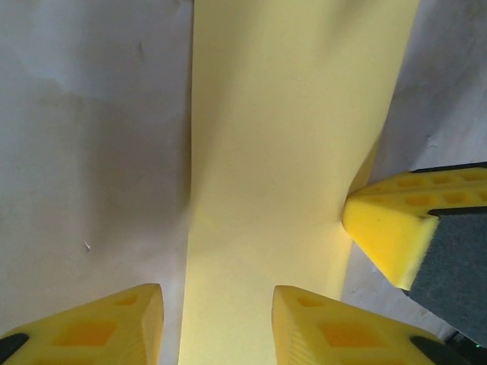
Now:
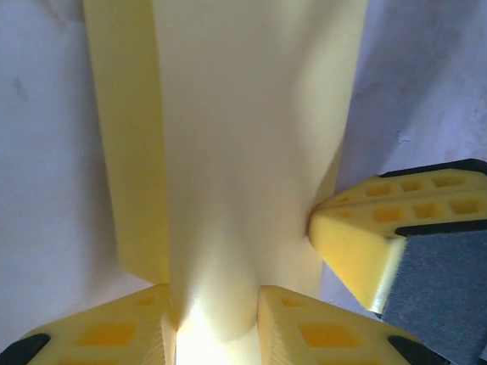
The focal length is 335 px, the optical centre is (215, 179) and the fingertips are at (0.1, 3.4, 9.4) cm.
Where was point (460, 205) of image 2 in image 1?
out of view
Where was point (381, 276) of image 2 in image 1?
[411, 253]
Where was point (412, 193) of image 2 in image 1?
[442, 185]
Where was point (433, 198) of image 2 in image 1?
[462, 188]
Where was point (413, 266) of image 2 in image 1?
[443, 244]
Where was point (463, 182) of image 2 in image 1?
out of view
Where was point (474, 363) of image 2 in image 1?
out of view
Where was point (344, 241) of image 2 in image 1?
[376, 223]
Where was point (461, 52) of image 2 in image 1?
out of view
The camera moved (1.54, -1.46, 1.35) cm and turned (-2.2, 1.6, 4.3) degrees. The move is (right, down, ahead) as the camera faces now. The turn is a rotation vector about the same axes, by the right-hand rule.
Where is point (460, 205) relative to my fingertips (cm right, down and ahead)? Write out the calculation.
Match in image 1: out of view, so can't triangulate
Depth by eye ≈ 11.0 cm
Right of the camera ≈ 8.2 cm
Down from the camera ≈ 0.9 cm
From the fingertips = (right, down, depth) - fingertips = (8.2, 0.9, 11.0) - (0.1, 3.4, 9.4) = (8.1, -2.5, 1.6) cm
Would the fingertips close on that exact spot? no
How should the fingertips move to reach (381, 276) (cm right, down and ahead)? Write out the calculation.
Match in image 1: (411, 253)
Lens distortion: small
Corrected for the turn = (411, 253) rotated by (2.2, -1.6, -4.3) degrees = (402, 224)
Shift in y = 224 - 276 = -52 px
Pixels from centre = 224 - 179 = 45 px
Depth = (focal length * move down - pixels from centre * move ahead) / shift = (335 * (-1.46) - 45 * 1.35) / (-52) = (-489.1 - 60.75) / (-52) = -549.85 / (-52) = 10.6 cm
Right of the camera = (x - centre x) * depth / focal length = (381 - 215) * 10.6 / 335 = 5.3 cm
Down from the camera = (y - centre y) * depth / focal length = (276 - 179) * 10.6 / 335 = 3.1 cm
From the fingertips = (right, down, depth) - fingertips = (5.3, 3.1, 10.6) - (0.1, 3.4, 9.4) = (5.2, -0.3, 1.2) cm
Would the fingertips close on that exact spot? no
